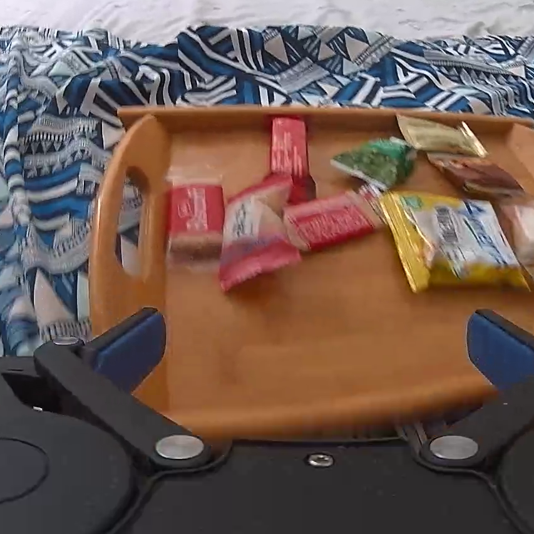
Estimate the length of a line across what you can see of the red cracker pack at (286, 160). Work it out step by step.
Physical size ≈ 2.6 cm
Edge pixels: (270, 163), (307, 157)
Size in the image = √((307 − 270)² + (163 − 157)²) = 37 px
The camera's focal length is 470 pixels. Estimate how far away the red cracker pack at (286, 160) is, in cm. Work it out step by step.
Depth = focal length × physical size ÷ size in the image = 470 × 2.6 ÷ 37 = 33.0 cm
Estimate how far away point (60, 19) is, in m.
0.54
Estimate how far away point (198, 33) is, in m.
0.44
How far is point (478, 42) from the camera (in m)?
0.64
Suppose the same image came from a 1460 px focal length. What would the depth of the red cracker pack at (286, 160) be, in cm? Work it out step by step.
Depth = focal length × physical size ÷ size in the image = 1460 × 2.6 ÷ 37 = 102.6 cm
